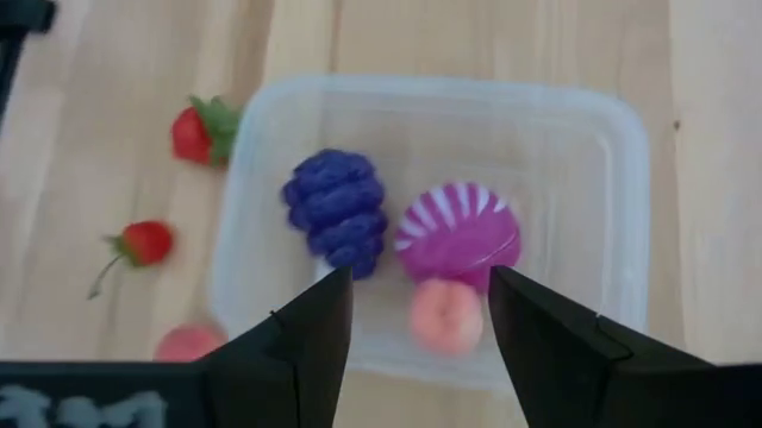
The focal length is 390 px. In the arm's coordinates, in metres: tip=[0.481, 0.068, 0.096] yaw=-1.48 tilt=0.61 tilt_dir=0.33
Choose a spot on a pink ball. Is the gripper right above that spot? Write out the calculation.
Pink ball: at (458, 237)
Where the gripper would land: (427, 289)
Error right in the image ~ 0.013 m
Error up in the image ~ 0.021 m
Image right, in the arm's axes = (cos(yaw), sin(yaw)) = (cos(-1.48), sin(-1.48)) = (0.091, -0.996)
Image up, in the arm's axes = (-sin(yaw), cos(yaw)) = (0.996, 0.091)
Move = error right * image right + error up * image up = 0.013 * (0.091, -0.996) + 0.021 * (0.996, 0.091) = (0.022, -0.011) m
New position = tip + move = (0.481, 0.068) + (0.022, -0.011) = (0.503, 0.057) m
Length of the move = sqrt(0.022**2 + (-0.011)**2) = 0.025 m
Lined up (within 0.02 m)? 0.025 >= 0.02, so no
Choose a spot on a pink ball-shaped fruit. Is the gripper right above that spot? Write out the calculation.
Pink ball-shaped fruit: at (445, 313)
Where the gripper would land: (427, 289)
Error right in the image ~ 0.007 m
Error up in the image ~ -0.010 m
Image right, in the arm's axes = (cos(yaw), sin(yaw)) = (cos(-1.48), sin(-1.48)) = (0.091, -0.996)
Image up, in the arm's axes = (-sin(yaw), cos(yaw)) = (0.996, 0.091)
Move = error right * image right + error up * image up = 0.007 * (0.091, -0.996) + (-0.010) * (0.996, 0.091) = (-0.009, -0.008) m
New position = tip + move = (0.481, 0.068) + (-0.009, -0.008) = (0.472, 0.060) m
Length of the move = sqrt((-0.009)**2 + (-0.008)**2) = 0.012 m
Lined up (within 0.02 m)? 0.012 < 0.02, so yes
